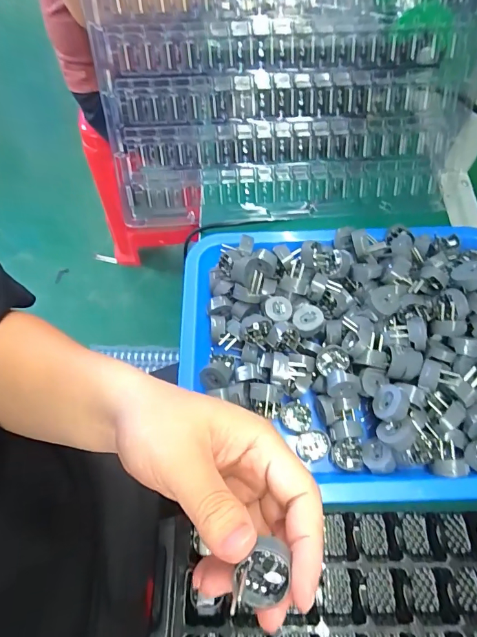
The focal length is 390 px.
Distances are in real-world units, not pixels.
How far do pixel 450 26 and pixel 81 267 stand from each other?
1.25 metres

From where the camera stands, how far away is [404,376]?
0.32 metres

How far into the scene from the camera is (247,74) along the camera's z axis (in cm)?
39.0

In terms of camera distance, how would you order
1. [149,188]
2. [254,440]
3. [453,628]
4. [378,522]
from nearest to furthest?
[254,440] < [453,628] < [378,522] < [149,188]

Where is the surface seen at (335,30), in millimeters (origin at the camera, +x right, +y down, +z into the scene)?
(94, -267, 366)

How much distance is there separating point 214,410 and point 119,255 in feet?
3.90

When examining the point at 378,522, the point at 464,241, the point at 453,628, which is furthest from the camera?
the point at 464,241

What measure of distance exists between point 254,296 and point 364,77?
0.801ft

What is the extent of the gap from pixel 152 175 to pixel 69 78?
0.59 m

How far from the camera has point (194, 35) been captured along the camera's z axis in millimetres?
374

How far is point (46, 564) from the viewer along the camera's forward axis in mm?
299

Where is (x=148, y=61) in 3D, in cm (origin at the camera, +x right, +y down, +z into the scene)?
(-8.4, -24.6, 38.9)

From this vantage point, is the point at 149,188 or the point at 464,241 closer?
the point at 464,241

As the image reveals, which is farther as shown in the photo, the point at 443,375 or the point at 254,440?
the point at 443,375

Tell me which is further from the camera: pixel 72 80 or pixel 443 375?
pixel 72 80

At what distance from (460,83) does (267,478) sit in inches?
17.03

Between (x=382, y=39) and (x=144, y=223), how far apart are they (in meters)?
0.30

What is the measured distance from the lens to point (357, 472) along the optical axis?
0.31 m

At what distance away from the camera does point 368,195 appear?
43.8 cm

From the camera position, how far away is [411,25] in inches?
14.42

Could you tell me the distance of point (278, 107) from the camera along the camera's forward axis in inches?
15.71

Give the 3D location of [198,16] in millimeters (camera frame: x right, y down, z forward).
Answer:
(-34, -282, 377)

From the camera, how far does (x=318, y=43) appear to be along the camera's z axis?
1.240 ft
